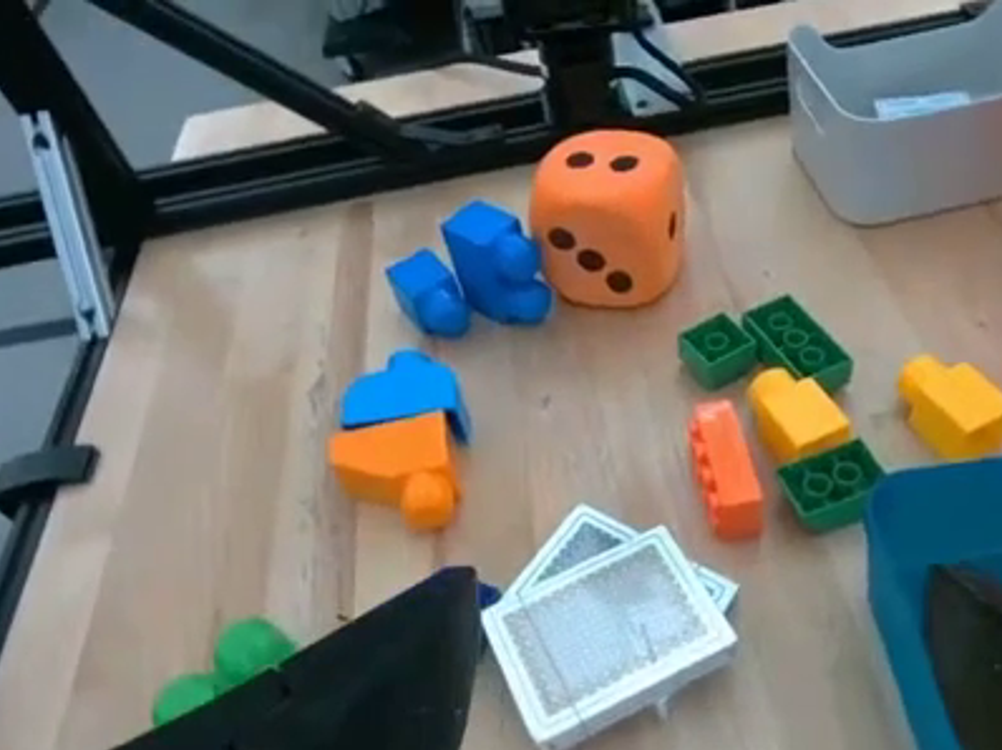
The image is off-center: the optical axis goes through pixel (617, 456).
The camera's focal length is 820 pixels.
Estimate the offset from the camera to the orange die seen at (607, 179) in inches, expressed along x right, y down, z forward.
(-0.3, -6.3, 18.2)
